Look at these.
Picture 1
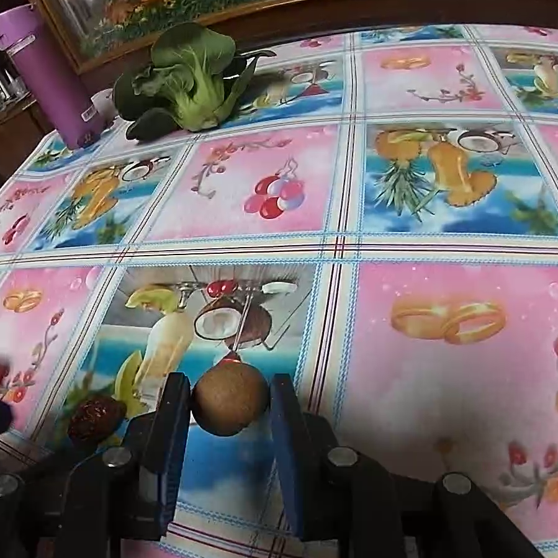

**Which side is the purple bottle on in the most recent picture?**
left

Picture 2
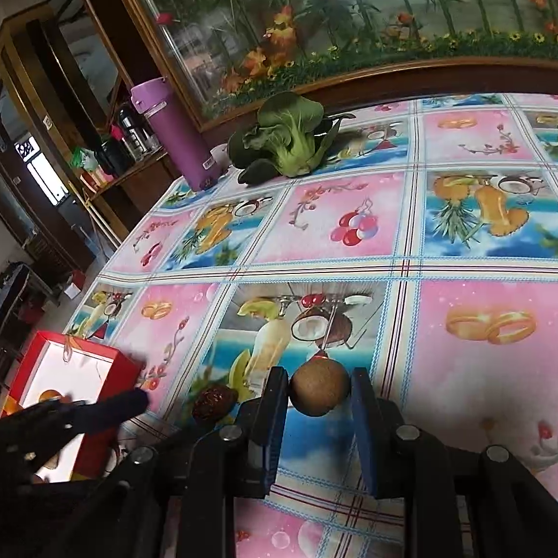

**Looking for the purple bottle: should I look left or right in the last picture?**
left

